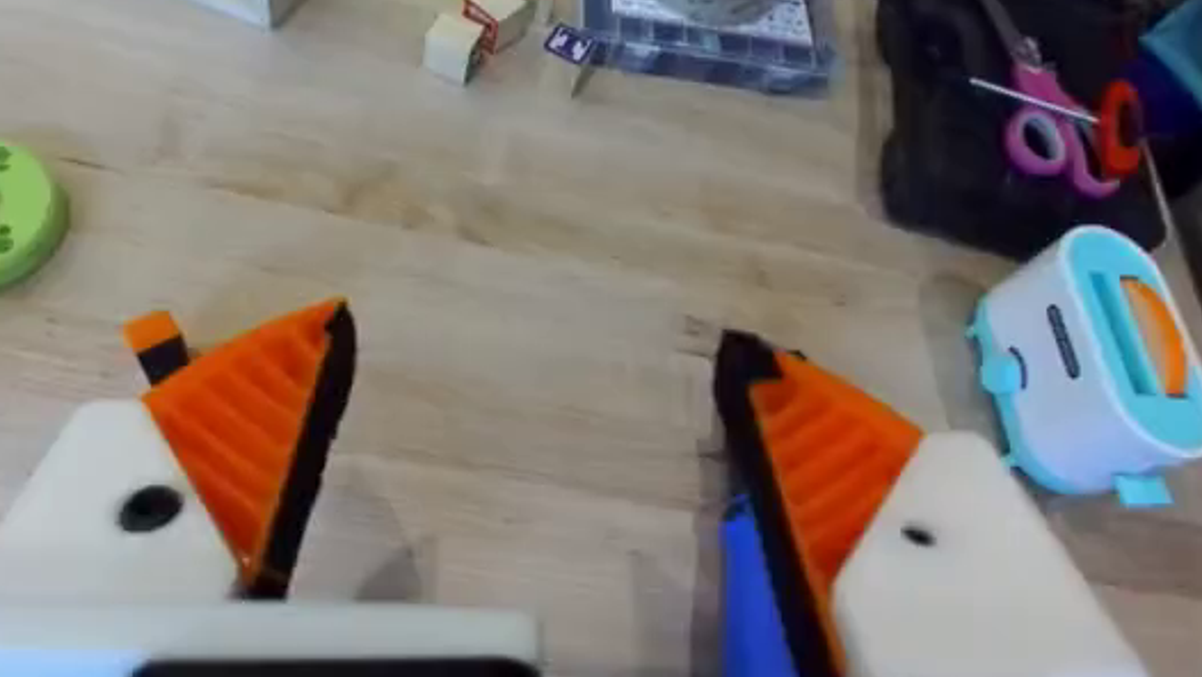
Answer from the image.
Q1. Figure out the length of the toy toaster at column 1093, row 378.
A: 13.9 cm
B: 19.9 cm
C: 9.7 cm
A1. A

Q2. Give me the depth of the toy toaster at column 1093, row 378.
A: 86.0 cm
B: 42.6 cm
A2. B

